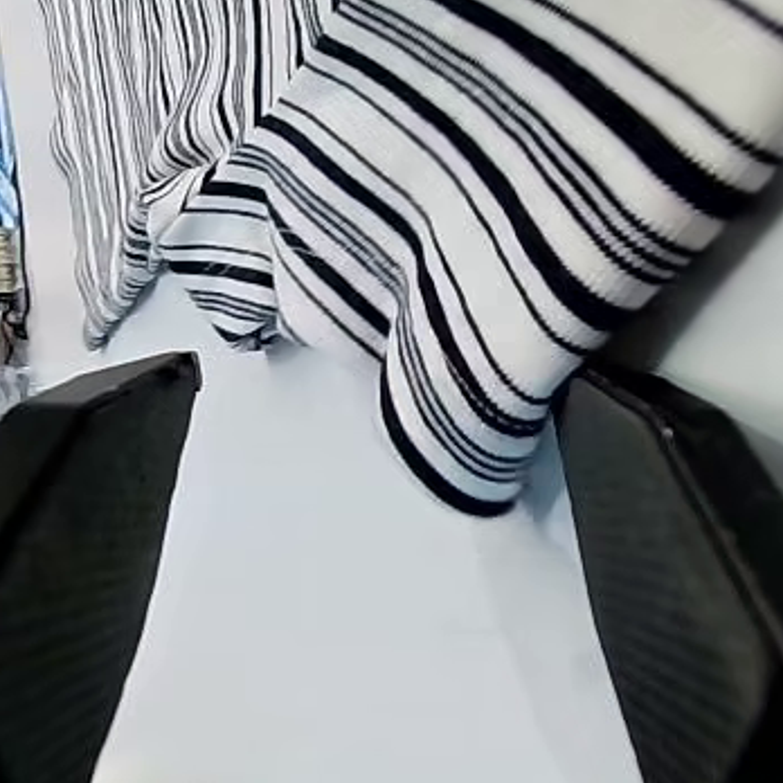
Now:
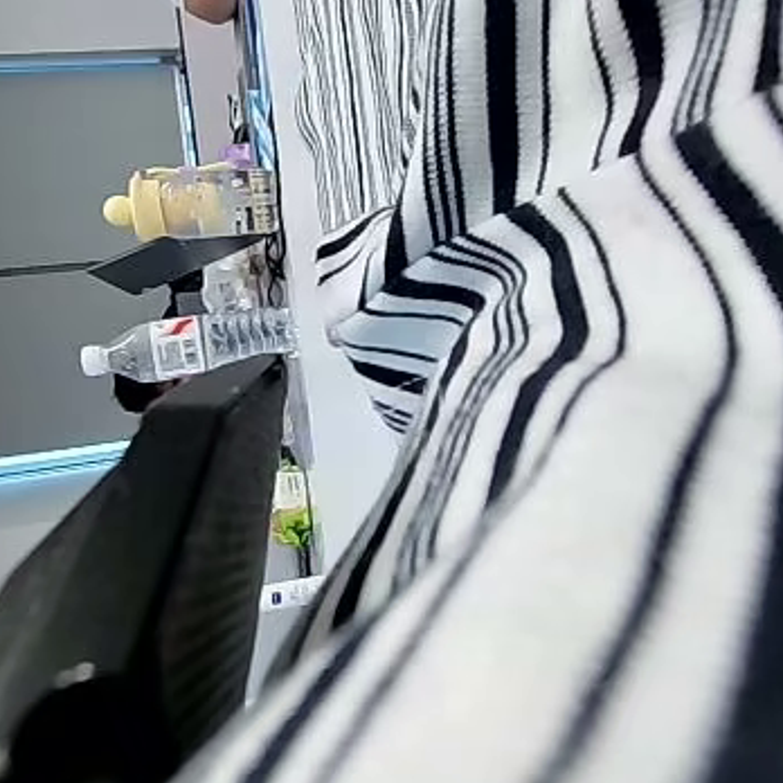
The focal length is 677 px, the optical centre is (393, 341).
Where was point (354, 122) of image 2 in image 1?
[110, 136]
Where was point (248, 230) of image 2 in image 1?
out of view
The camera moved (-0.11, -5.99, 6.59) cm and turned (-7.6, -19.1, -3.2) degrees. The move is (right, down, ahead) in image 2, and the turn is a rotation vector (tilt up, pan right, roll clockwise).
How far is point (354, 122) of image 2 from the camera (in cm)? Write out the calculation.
Match in image 1: (110, 136)
Lens distortion: small
Without the rotation = (110, 136) rotated by (7.6, 19.1, 3.2) degrees = (357, 43)
Parallax in y = 43 - 122 = -79 px
Pixels from centre = 43 - 341 = -298 px
Depth = (focal length · move down - pixels from centre · move ahead) / parallax = (677 · (-5.99) - (-298) · 6.59) / (-79) = (-4055.23 - (-1963.82)) / (-79) = -2091.41 / (-79) = 26.5 cm
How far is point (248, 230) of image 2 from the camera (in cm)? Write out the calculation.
Match in image 1: out of view, so can't triangulate
Depth ≈ 80.8 cm
